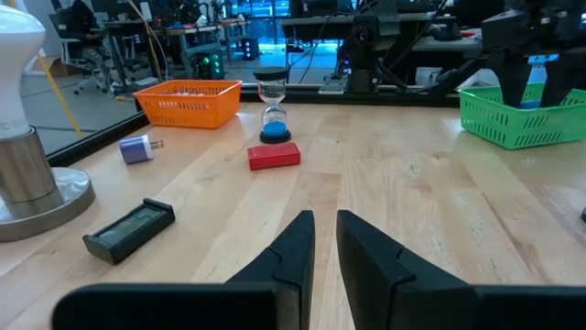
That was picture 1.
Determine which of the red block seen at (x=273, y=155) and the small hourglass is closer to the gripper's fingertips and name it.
The red block

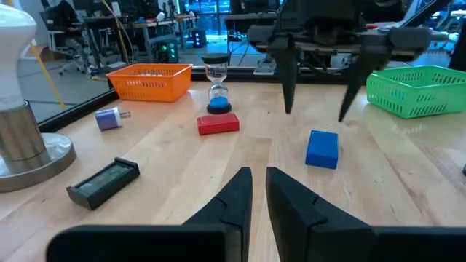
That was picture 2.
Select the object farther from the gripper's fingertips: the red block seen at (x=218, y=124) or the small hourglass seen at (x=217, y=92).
The small hourglass

